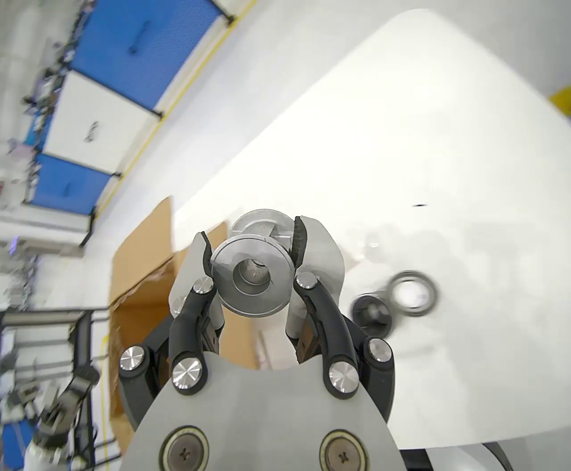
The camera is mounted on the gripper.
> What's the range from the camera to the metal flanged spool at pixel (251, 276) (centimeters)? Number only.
11.4
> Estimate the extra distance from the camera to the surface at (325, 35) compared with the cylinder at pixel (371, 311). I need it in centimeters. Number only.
109.2
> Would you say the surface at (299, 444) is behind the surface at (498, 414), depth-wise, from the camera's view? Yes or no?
No
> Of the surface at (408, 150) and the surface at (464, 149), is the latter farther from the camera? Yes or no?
No
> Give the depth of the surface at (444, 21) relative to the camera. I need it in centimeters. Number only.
29.1
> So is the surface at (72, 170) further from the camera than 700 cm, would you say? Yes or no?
No
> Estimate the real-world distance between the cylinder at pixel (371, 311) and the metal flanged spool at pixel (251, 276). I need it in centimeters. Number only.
19.8
